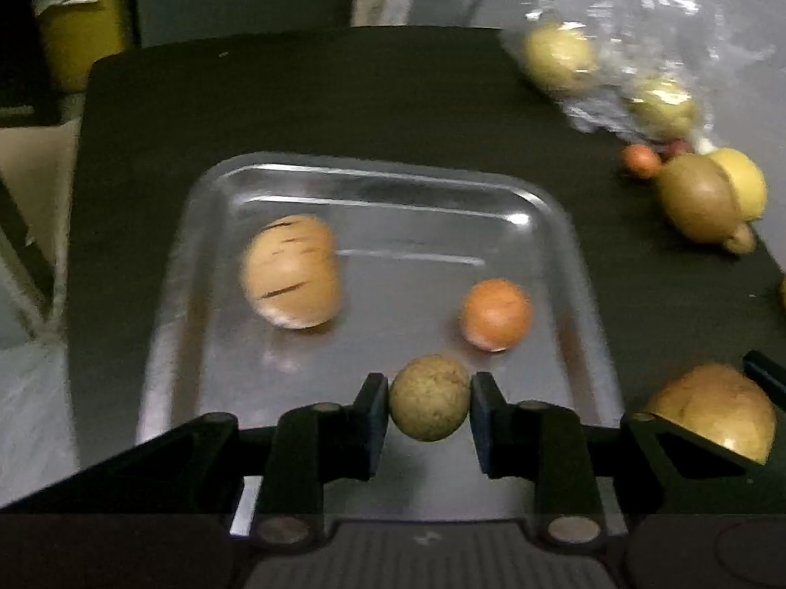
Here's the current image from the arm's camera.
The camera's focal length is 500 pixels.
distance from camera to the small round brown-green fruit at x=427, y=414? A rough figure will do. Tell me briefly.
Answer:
Looks like 13 centimetres.
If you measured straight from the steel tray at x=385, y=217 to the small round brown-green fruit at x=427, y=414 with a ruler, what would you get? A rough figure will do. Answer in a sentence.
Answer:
It comes to 15 centimetres.
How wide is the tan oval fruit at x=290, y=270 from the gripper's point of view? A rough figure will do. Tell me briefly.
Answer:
Around 4 centimetres, I'd say.
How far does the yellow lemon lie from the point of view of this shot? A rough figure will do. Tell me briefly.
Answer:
Approximately 31 centimetres.
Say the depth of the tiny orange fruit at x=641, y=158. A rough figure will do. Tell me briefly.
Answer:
Looks like 33 centimetres.
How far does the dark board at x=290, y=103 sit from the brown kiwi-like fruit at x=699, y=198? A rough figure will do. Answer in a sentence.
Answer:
It comes to 27 centimetres.
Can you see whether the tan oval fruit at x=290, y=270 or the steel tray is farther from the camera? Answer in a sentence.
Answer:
That would be the steel tray.
